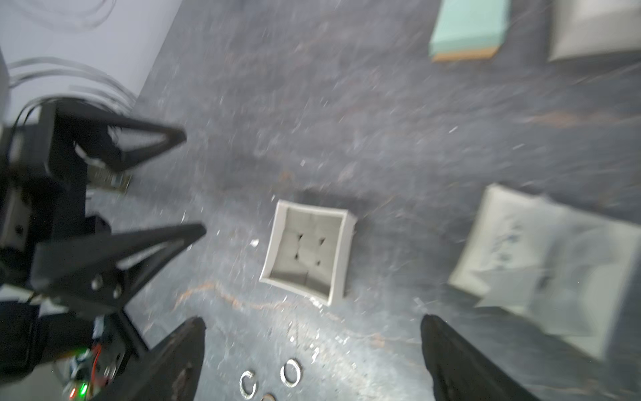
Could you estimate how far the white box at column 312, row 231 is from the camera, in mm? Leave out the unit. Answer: 221
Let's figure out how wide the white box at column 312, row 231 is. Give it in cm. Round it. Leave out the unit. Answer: 8
